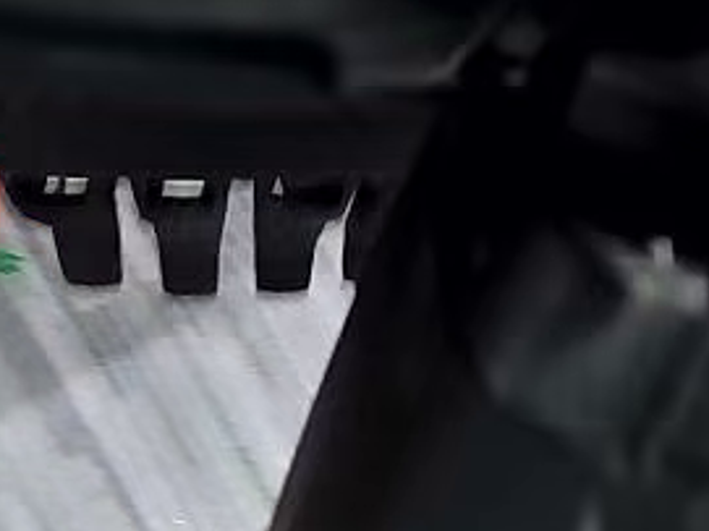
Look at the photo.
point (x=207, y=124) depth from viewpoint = 6.4 cm
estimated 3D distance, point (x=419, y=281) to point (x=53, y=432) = 65.1 cm
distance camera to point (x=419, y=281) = 5.3 cm
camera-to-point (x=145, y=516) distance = 64.4 cm
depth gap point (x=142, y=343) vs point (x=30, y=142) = 63.3 cm
